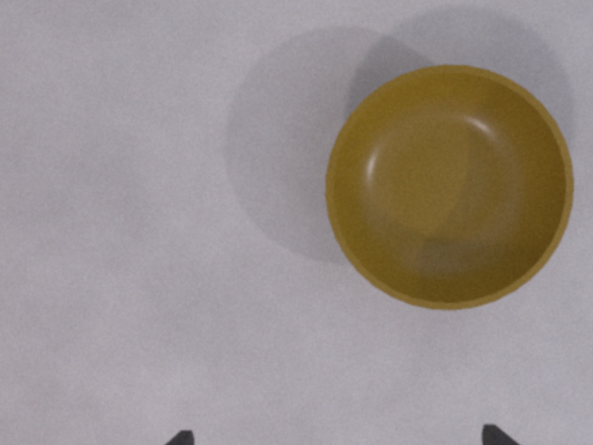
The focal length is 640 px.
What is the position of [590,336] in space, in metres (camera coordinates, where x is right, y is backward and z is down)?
(0.127, -0.275, 0.049)

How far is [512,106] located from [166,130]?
143 mm

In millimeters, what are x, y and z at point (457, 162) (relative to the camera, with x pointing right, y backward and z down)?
(67, -262, -25)

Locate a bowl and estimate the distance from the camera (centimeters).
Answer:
(449, 187), 26.4 centimeters

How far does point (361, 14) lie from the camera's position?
25.8 cm

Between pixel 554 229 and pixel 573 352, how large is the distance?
0.218ft

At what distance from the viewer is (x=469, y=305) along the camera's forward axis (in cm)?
24.9

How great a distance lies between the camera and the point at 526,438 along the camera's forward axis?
0.937ft

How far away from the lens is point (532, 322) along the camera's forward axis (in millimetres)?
276

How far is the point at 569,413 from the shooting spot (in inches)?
11.11

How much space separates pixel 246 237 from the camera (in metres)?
0.279

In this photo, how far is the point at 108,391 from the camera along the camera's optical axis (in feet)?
0.970

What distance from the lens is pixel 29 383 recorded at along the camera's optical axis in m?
0.298

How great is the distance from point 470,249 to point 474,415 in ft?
0.250
